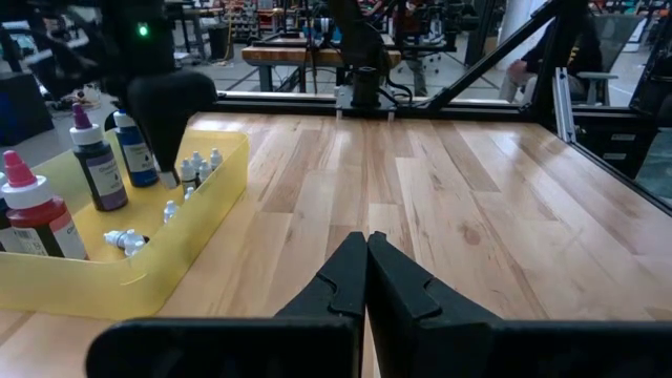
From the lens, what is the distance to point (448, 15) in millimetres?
1735

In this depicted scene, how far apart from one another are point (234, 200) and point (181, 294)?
0.497 feet

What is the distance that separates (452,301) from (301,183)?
0.412 m

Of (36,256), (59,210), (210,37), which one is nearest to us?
(36,256)

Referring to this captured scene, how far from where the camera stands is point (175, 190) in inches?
17.56

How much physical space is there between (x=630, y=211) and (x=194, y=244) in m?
0.513

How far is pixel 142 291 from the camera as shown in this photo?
0.255 m

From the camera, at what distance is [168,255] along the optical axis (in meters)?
0.281

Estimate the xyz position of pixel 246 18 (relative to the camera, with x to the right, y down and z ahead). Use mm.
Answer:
(-1034, -1947, 3769)

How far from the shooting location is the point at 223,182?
380 millimetres

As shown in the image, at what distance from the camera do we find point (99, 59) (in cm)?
28.0

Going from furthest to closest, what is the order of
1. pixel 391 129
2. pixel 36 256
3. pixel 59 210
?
1. pixel 391 129
2. pixel 59 210
3. pixel 36 256

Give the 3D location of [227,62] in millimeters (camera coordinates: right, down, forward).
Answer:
(-1412, -1649, 4283)

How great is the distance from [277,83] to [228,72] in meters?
2.085

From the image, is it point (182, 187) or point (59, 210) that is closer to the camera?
point (59, 210)

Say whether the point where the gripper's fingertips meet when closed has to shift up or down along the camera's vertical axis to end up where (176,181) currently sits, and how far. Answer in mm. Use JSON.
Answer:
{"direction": "up", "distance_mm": 32}

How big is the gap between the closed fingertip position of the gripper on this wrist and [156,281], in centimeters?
22.6

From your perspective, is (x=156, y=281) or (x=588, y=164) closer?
(x=156, y=281)

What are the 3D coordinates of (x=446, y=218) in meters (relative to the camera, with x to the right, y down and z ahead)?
(0.125, 0.030, 0.394)

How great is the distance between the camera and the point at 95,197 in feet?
1.269

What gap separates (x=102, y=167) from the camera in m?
0.375

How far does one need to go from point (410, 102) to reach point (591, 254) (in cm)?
50.8

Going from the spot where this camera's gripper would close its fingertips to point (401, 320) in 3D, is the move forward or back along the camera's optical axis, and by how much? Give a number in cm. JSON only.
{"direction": "back", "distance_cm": 4.2}

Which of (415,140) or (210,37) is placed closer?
(415,140)

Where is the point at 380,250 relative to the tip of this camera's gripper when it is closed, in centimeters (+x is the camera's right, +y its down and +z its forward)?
(0.1, -0.4, -1.9)

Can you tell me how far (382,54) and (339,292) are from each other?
0.669 m

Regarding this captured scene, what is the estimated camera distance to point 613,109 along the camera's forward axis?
29.29 inches
